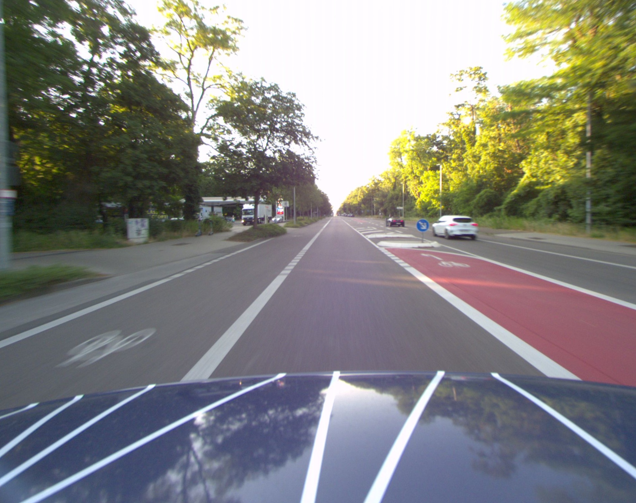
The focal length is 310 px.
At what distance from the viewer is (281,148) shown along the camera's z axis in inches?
921

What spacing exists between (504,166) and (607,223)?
1992cm

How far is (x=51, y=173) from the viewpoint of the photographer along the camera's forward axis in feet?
78.4

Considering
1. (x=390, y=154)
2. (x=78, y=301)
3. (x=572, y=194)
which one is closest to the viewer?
(x=78, y=301)

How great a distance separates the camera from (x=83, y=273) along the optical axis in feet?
30.0

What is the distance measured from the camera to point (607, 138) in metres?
10.6

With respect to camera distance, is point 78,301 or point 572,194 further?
point 572,194

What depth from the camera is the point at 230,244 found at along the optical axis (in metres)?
18.4

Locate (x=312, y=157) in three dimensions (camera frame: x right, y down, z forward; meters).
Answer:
(-0.33, -6.56, 20.80)

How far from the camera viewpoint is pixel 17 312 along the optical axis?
6781mm

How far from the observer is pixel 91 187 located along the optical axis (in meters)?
20.1

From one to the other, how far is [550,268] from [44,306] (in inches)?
499

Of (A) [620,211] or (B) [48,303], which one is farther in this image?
(A) [620,211]

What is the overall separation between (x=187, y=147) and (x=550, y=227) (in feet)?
81.6

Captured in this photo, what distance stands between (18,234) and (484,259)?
26.4 metres

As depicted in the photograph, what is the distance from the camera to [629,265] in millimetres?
8977

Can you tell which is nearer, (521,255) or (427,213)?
(521,255)

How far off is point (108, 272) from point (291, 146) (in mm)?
17200

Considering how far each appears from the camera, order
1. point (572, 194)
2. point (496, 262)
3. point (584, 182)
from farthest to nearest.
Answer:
1. point (572, 194)
2. point (584, 182)
3. point (496, 262)

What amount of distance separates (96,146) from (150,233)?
5495mm

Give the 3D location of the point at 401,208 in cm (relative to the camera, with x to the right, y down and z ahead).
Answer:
(2129, -1095, 7563)

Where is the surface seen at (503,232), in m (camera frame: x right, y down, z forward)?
(14.14, -1.45, 22.46)

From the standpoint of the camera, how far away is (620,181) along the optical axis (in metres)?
16.8
